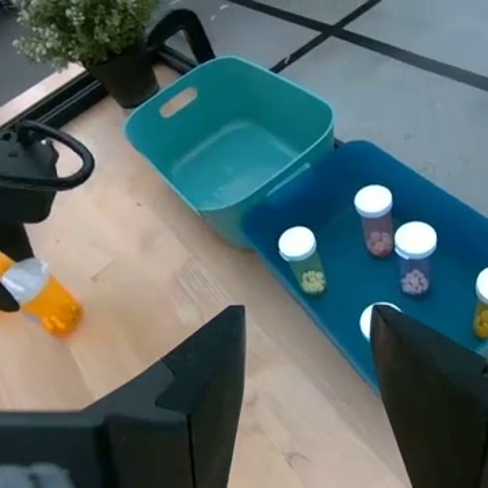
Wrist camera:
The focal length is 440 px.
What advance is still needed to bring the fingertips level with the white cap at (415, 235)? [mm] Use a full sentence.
Projected onto the approach axis, the distance from the fingertips to the white cap at (415, 235) comes to 174 mm.
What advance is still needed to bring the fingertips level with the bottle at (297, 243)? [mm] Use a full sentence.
Projected onto the approach axis, the distance from the fingertips to the bottle at (297, 243) comes to 197 mm.
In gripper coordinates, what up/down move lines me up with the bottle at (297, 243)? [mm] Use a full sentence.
In the gripper's frame, the vertical correction needed to align with the bottle at (297, 243) is 51 mm down.
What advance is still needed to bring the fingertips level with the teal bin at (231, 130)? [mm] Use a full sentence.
Projected onto the approach axis, the distance from the fingertips to the teal bin at (231, 130) comes to 430 mm.
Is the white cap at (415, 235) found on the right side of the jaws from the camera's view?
yes
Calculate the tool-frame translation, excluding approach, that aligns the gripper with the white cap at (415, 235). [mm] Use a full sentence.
The alignment correction needed for the white cap at (415, 235) in the gripper's own frame is 88 mm to the right and 37 mm down.
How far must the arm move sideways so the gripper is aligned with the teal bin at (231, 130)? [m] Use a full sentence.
Laterally, the teal bin at (231, 130) lies away from the gripper tips by 0.050 m to the left.
